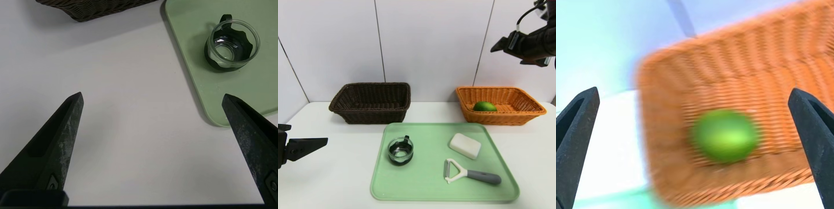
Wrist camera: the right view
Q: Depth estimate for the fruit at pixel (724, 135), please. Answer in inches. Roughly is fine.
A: around 12 inches
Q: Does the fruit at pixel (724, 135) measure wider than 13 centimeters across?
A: no
